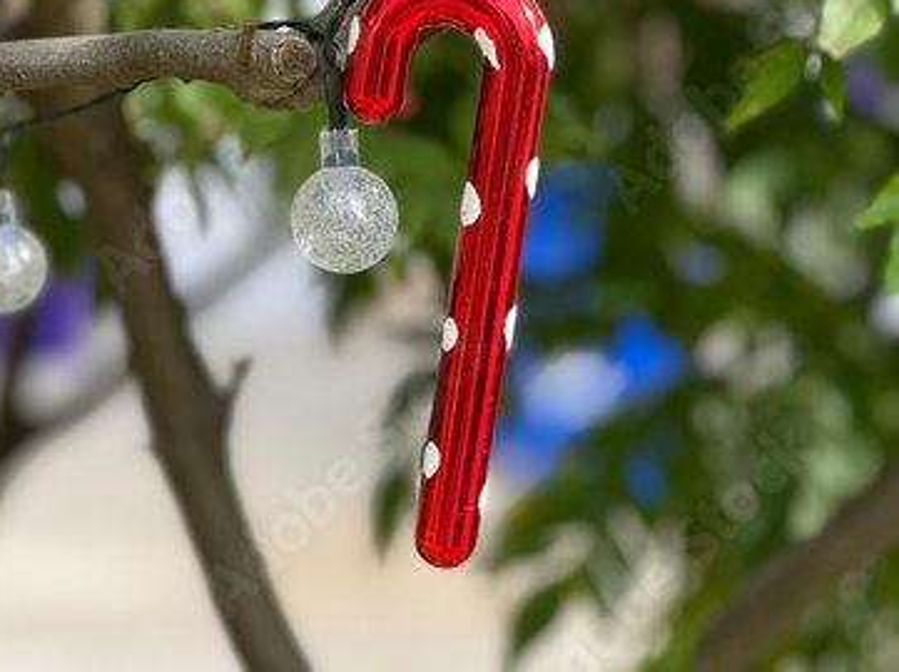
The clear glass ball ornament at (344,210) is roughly 2 centimetres across.
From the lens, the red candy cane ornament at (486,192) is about 64 centimetres away.
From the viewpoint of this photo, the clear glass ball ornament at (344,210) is 63 centimetres away.
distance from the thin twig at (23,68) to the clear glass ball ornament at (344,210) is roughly 8 centimetres
